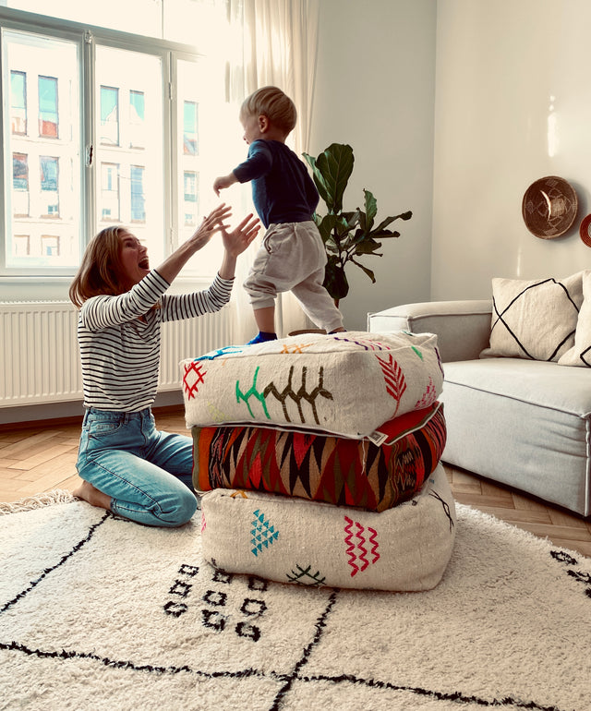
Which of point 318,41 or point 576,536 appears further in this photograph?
point 318,41

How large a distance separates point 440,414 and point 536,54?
8.32 ft

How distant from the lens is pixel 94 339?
5.59 ft

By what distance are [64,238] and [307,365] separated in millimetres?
2359

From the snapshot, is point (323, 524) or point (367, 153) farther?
point (367, 153)

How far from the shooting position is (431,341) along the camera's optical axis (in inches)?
60.7

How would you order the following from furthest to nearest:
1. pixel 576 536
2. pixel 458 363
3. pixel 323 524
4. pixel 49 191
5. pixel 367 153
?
pixel 367 153 → pixel 49 191 → pixel 458 363 → pixel 576 536 → pixel 323 524

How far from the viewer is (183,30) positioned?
3270 millimetres

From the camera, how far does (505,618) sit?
44.0 inches

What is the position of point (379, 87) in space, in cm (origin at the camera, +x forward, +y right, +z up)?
(378, 52, 168)

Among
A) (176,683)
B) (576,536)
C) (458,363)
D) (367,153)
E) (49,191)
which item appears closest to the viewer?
(176,683)

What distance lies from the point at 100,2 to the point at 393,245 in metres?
2.13

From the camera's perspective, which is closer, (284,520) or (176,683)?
(176,683)

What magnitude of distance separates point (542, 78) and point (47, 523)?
315cm

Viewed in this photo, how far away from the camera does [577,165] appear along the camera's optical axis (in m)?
2.99

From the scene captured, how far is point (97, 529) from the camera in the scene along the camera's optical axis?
1548 millimetres

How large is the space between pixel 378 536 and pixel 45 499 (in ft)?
3.63

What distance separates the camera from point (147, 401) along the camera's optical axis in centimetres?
177

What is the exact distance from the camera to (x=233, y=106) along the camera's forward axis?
10.6 feet

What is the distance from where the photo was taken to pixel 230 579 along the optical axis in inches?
50.0

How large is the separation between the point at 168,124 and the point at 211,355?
2350 millimetres

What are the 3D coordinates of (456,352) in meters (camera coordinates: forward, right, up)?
(2.49, 0.67, 0.01)

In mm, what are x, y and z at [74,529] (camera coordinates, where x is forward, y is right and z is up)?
(1550, -569, -448)
